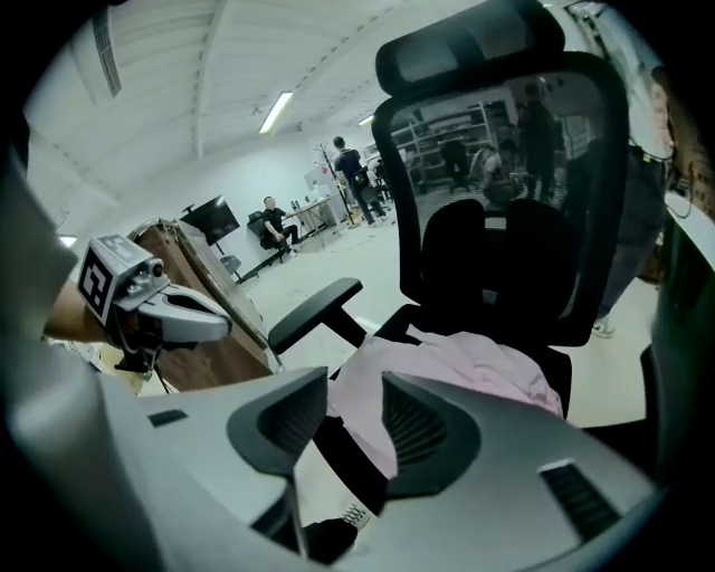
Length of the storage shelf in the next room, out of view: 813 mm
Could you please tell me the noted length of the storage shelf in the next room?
The storage shelf in the next room is noted as 813 mm long.
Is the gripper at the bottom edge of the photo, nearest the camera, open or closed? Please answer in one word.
Open
Give the 3D distance separating the surface at (335, 239) and the pink garment at (468, 369). Answer in m.
Around 3.07 m
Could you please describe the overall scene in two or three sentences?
This is a fisheye view of a bright indoor workspace with white walls and ceiling lights. A black mesh-backed office chair with a pink cloth on its seat stands in front of the camera, and another gripper with a black-and-white marker is on the left. Several people are in the background, including one sitting near a table.
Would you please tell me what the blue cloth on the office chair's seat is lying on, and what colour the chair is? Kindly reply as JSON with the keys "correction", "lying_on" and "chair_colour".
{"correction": "The cloth is pink, not blue.", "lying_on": "the seat of the office chair", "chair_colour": "black"}
